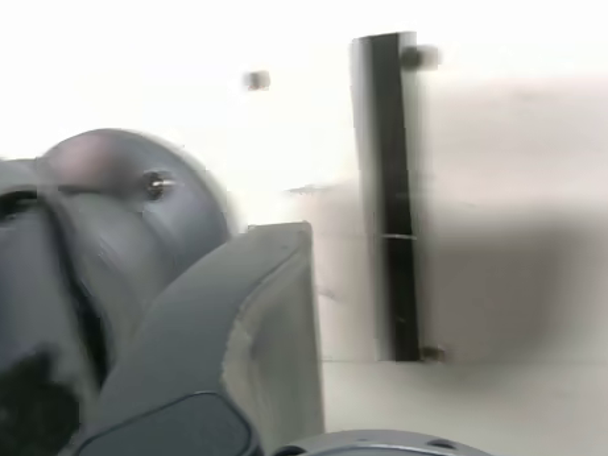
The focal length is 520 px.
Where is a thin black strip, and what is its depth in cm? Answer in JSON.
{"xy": [380, 70], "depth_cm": 19.5}
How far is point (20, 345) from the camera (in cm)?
14.4
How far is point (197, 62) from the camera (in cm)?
20.8
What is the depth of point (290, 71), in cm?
20.2
